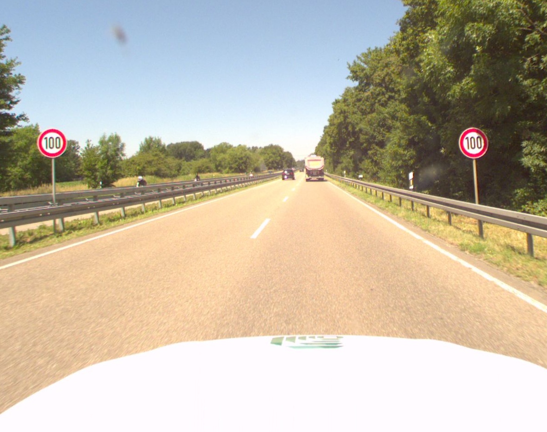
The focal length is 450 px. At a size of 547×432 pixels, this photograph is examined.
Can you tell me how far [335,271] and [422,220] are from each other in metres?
6.25

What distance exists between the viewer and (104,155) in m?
47.4

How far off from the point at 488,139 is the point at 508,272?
5492 mm

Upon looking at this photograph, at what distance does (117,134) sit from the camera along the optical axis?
48624 mm

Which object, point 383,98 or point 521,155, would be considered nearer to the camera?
point 521,155

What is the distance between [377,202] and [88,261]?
1343 cm

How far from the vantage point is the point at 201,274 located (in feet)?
22.2

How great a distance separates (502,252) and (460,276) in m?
1.49

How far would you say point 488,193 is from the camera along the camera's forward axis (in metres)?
14.9

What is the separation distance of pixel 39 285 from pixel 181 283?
1946 mm

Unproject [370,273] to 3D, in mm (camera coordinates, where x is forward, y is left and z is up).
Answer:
(6568, -1429, -809)

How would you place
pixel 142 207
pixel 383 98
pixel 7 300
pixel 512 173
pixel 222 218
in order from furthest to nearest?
pixel 383 98 > pixel 142 207 > pixel 222 218 > pixel 512 173 > pixel 7 300

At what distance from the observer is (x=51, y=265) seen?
7.72m

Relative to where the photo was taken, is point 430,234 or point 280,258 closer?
point 280,258

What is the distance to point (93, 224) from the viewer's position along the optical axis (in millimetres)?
14108

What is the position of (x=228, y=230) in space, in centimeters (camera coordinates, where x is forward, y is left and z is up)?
(1157, 110, -33)

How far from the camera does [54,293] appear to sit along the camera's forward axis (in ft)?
19.6

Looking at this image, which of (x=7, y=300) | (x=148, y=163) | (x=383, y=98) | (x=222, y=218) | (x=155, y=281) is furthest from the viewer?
(x=148, y=163)

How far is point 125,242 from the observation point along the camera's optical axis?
32.9 feet

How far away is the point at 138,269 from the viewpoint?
7.22 m

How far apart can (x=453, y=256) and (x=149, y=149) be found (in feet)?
247

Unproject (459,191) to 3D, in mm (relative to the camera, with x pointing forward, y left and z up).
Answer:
(15497, -6640, 862)

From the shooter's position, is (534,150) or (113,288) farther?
(534,150)
